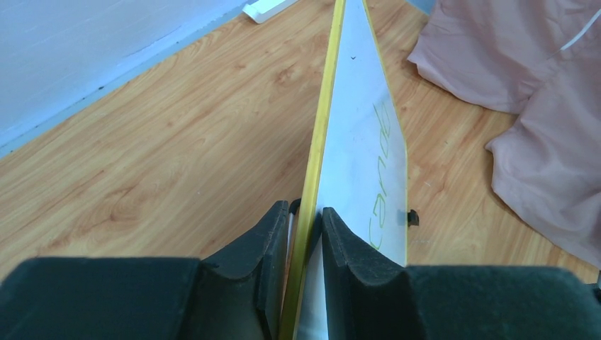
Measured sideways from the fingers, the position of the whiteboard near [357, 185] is 35 millimetres right.
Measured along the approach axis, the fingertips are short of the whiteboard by 46 millimetres.
